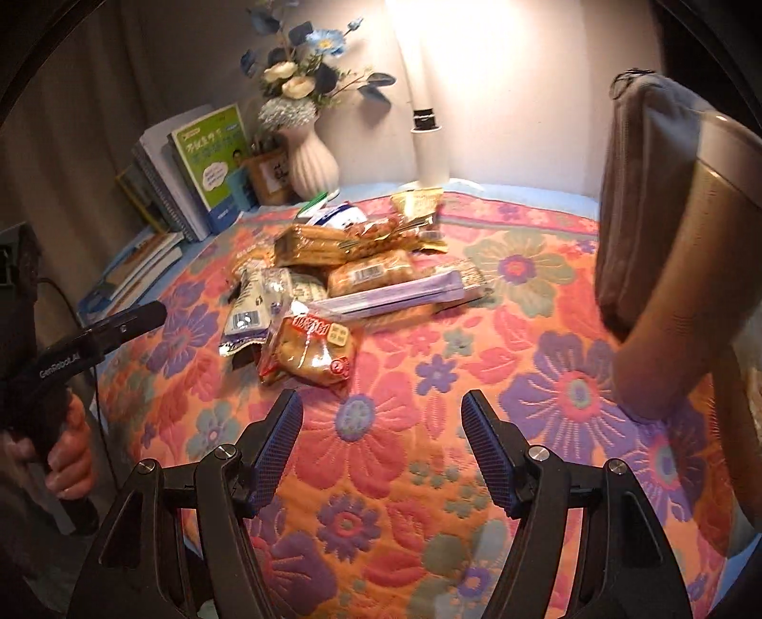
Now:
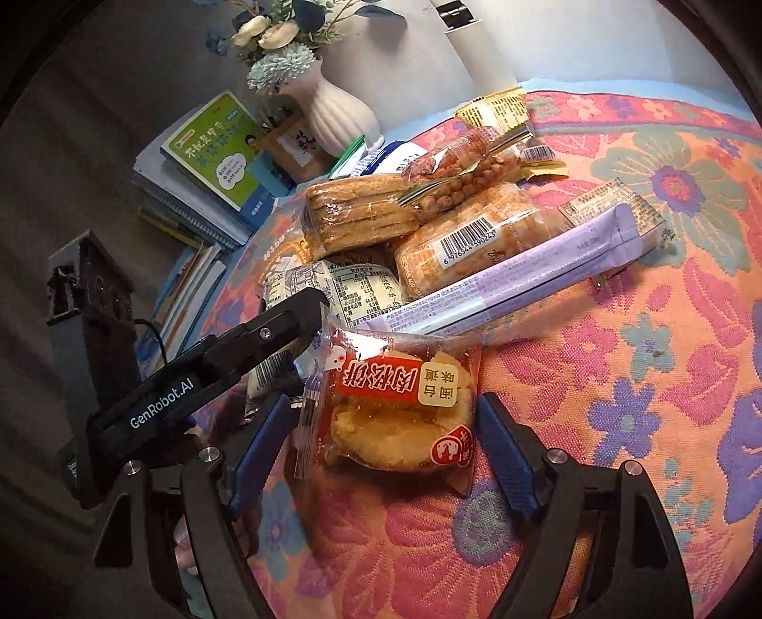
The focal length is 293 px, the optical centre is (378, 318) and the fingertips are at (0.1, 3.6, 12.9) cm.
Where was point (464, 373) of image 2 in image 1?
[351, 336]
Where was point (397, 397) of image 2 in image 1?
[317, 336]
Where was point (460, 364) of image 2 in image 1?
[350, 331]
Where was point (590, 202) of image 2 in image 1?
[447, 268]
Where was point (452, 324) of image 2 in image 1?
[349, 312]
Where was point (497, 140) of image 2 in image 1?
[405, 224]
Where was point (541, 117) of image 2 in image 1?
[446, 211]
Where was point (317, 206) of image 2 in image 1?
[295, 236]
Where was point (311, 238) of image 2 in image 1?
[281, 252]
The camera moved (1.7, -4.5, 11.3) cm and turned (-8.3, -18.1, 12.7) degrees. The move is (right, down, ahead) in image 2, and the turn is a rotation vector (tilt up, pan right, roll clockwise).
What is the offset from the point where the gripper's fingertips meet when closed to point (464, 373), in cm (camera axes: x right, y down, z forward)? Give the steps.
Match in image 1: (351, 336)
Lens distortion: small
Without the rotation = (351, 336) rotated by (8.3, 18.1, -12.7) degrees = (444, 289)
Disparity in y = 289 − 373 = -84 px
Pixels from centre = 289 − 318 = -29 px
Depth = (focal length × move down − pixels from centre × move ahead) / disparity = (293 × (-4.5) − (-29) × 11.3) / (-84) = (-1318.5 − (-327.7)) / (-84) = -990.8 / (-84) = 11.8 cm
Right of the camera ≈ 3.6 cm
Down from the camera ≈ 2.3 cm
From the fingertips = (right, down, depth) − fingertips = (3.6, 2.3, 11.8) − (0.1, 3.6, 12.9) = (3.5, -1.3, -1.1) cm
Would closing now pinch that exact spot? maybe
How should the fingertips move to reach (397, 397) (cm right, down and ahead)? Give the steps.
Match in image 1: (317, 336)
Lens distortion: small
Without the rotation = (317, 336) rotated by (8.3, 18.1, -12.7) degrees = (411, 296)
Disparity in y = 296 − 397 = -101 px
Pixels from centre = 296 − 318 = -22 px
Depth = (focal length × move down − pixels from centre × move ahead) / disparity = (293 × (-4.5) − (-22) × 11.3) / (-101) = (-1318.5 − (-248.6)) / (-101) = -1069.9 / (-101) = 10.6 cm
Right of the camera = (x − centre x) × depth / focal length = (397 − 378) × 10.6 / 293 = 0.7 cm
Down from the camera = (y − centre y) × depth / focal length = (397 − 318) × 10.6 / 293 = 2.9 cm
From the fingertips = (right, down, depth) − fingertips = (0.7, 2.9, 10.6) − (0.1, 3.6, 12.9) = (0.6, -0.7, -2.3) cm
Would closing now pinch that exact spot? maybe
